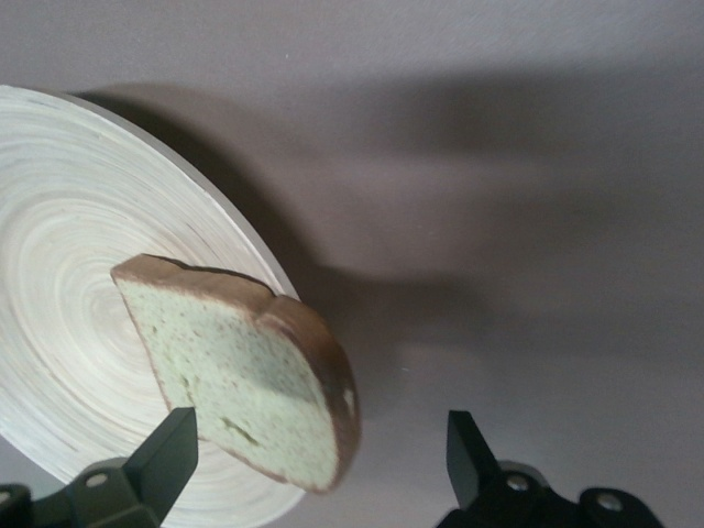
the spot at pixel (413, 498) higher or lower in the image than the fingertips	lower
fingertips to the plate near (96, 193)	172 millimeters
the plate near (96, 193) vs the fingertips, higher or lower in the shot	higher
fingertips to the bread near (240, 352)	56 millimeters
